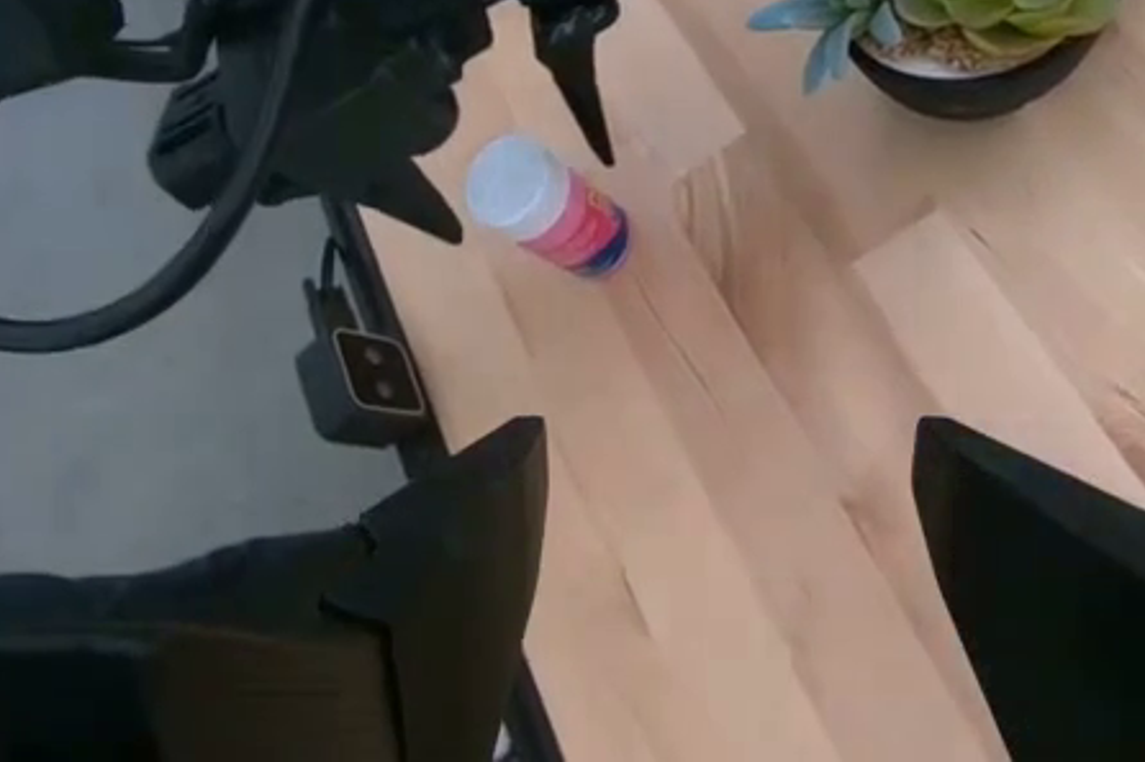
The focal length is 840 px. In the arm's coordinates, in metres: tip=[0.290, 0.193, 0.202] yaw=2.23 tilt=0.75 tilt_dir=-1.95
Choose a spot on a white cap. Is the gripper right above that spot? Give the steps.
White cap: pixel (517, 173)
Where the gripper would land: (954, 505)
Error right in the picture ≈ -0.140 m
Error up in the picture ≈ 0.123 m
Picture right, in the arm's axes = (cos(yaw), sin(yaw)) = (cos(2.23), sin(2.23)) = (-0.612, 0.790)
Picture up, in the arm's axes = (-sin(yaw), cos(yaw)) = (-0.790, -0.612)
Move = error right × picture right + error up × picture up = -0.140 × (-0.612, 0.790) + 0.123 × (-0.790, -0.612) = (-0.011, -0.186) m
Target = tip + move = (0.290, 0.193) + (-0.011, -0.186) = (0.279, 0.007) m
Length of the move = √((-0.011)² + (-0.186)²) = 0.186 m
Lined up (within 0.02 m)? 0.186 ≥ 0.02, so no
